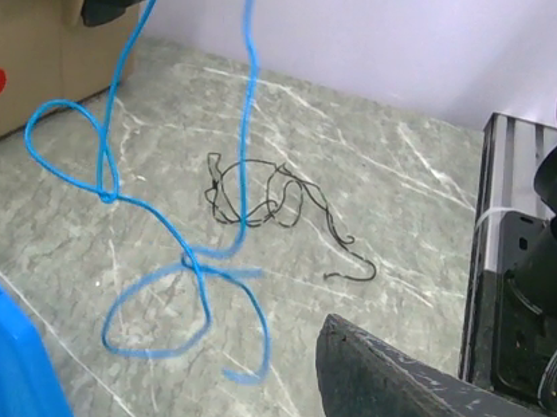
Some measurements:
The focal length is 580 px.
**Question:** Could you figure out which of the worktop at pixel [408, 199] and pixel [140, 398] is farther away? Tell me briefly.
**Answer:** The worktop at pixel [408, 199] sits farther back.

**Question:** What is the depth value of pixel [259, 32]? Roughly is fine. Tell me briefly.
**Answer:** The camera is 72 cm from pixel [259, 32].

**Question:** I'd like to know the distance between the worktop at pixel [408, 199] and pixel [121, 7]. Roughly is fine. Tell me briefly.
**Answer:** Straight line: 30 cm.

